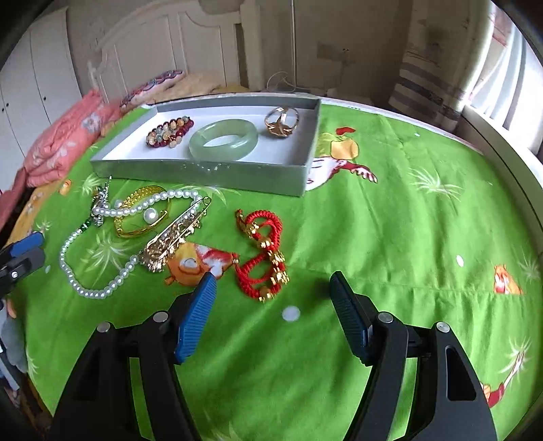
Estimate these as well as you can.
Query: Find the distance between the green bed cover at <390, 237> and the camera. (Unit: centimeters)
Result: 14.0 centimetres
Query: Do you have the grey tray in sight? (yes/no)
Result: Yes
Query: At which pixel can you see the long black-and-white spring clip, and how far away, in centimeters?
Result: Not in this picture
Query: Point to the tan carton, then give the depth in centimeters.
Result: No tan carton in view
